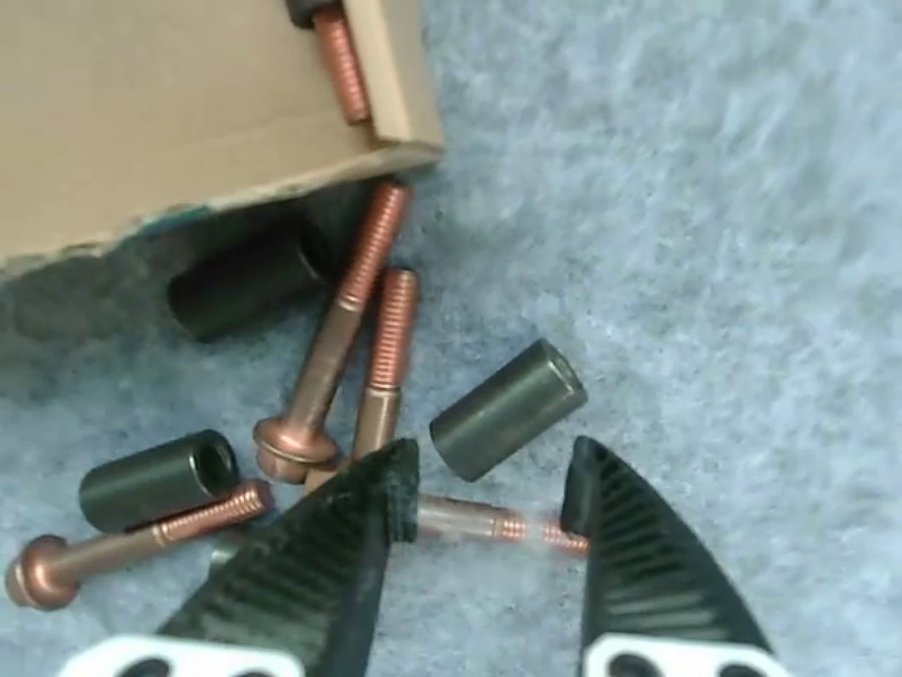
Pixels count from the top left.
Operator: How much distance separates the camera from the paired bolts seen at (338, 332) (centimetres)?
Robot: 15.0 centimetres.
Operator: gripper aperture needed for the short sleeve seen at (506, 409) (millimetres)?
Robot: 17 millimetres.
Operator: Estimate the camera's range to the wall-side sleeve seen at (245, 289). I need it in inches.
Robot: 5.6 inches.
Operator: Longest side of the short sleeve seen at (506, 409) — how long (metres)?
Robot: 0.037 metres.
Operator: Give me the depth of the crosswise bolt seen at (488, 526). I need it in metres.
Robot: 0.162 metres.
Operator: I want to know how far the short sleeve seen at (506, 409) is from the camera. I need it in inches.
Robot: 5.7 inches.
